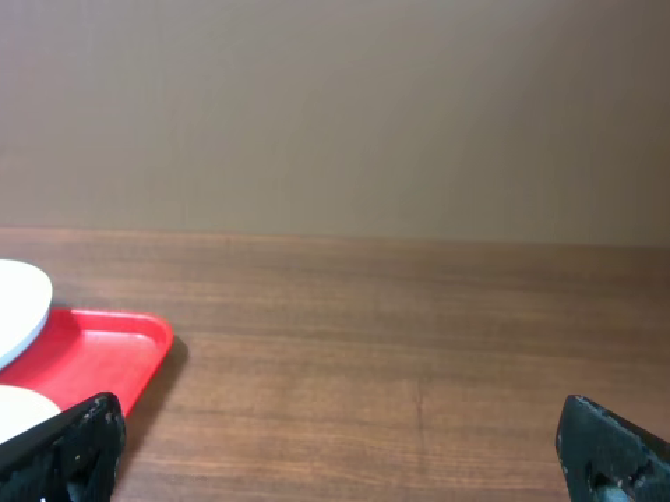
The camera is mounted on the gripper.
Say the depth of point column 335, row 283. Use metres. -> 0.507 m
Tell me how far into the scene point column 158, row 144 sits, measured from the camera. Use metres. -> 0.573 m
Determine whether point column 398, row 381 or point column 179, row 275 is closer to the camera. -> Point column 398, row 381
